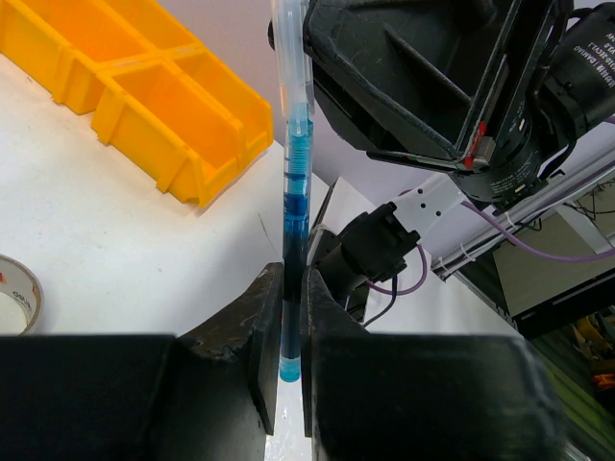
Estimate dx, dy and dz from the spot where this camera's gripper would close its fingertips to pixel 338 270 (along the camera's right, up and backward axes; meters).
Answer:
(0.048, -0.033, -0.365)

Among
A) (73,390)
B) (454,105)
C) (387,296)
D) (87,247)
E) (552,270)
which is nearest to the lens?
(73,390)

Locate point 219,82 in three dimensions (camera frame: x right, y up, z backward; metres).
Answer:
(-0.143, 0.246, -0.609)

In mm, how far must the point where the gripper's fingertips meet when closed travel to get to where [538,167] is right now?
191

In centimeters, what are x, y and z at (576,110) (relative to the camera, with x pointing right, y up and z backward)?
(15.1, 6.9, -21.0)

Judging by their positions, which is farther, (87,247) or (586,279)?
(586,279)

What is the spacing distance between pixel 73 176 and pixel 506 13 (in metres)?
0.42

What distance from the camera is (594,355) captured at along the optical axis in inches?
157.53

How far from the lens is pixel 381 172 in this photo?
760mm

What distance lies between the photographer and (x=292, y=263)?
13.9 centimetres

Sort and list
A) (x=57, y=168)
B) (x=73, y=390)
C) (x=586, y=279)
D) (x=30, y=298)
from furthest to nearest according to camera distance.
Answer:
(x=586, y=279) → (x=57, y=168) → (x=30, y=298) → (x=73, y=390)

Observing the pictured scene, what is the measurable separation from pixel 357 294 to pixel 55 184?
0.43m

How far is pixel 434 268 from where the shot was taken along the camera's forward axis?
820 mm

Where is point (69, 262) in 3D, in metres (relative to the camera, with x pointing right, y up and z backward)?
(-0.221, -0.027, -0.348)

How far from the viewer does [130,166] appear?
1.515 ft

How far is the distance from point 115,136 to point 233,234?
185 millimetres

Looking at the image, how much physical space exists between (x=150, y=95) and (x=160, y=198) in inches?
6.49

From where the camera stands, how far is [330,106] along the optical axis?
15.1cm

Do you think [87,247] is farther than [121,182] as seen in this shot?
No

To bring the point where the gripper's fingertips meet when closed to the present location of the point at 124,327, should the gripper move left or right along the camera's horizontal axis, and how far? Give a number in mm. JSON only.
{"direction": "left", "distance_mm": 162}

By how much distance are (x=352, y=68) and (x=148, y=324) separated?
32.5cm

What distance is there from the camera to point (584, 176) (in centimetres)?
64.9

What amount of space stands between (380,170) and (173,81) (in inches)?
16.58

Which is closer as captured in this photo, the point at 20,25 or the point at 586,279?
the point at 20,25

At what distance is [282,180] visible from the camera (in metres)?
0.66

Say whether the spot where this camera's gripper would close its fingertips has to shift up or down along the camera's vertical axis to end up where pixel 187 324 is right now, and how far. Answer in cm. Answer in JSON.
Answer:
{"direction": "down", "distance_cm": 7.6}

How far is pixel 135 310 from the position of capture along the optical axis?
36.1 centimetres
